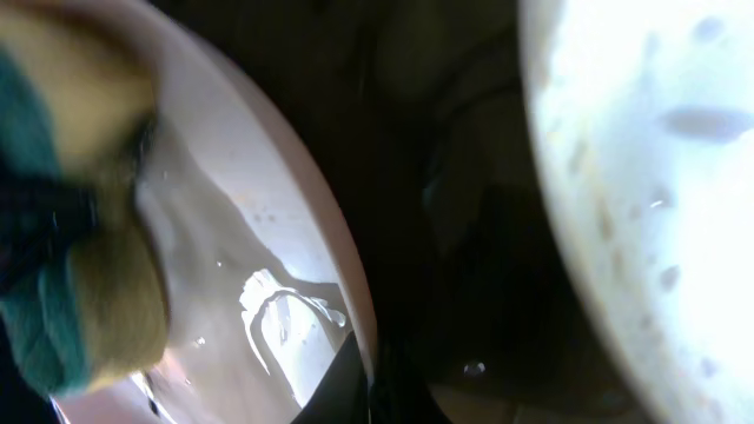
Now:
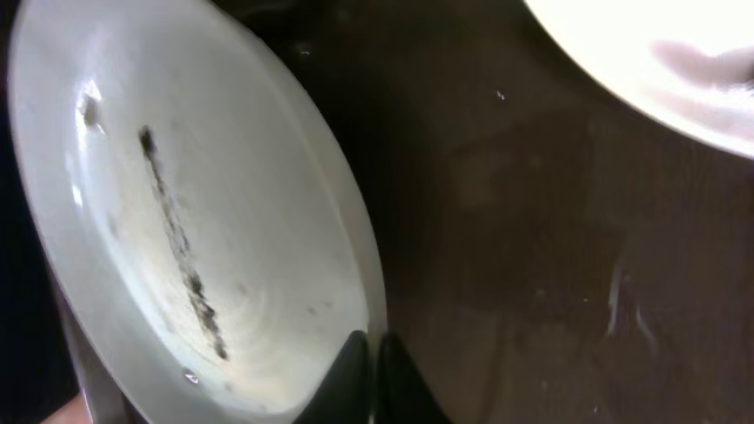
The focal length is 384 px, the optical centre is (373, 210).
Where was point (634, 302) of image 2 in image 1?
out of view
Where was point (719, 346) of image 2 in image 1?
out of view
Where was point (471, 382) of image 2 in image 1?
out of view
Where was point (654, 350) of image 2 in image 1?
out of view
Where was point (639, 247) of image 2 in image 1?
out of view
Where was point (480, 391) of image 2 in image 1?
out of view
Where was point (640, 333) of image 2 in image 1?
out of view
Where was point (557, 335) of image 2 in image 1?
out of view
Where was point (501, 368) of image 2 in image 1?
out of view
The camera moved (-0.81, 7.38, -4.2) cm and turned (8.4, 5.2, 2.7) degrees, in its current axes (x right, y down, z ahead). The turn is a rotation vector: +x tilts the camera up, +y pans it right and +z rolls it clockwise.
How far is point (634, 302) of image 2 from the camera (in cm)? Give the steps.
Match in image 1: out of view, so can't triangulate
Depth ≈ 11.3 cm
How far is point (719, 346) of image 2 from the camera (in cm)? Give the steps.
Match in image 1: out of view, so can't triangulate
Depth ≈ 10.7 cm
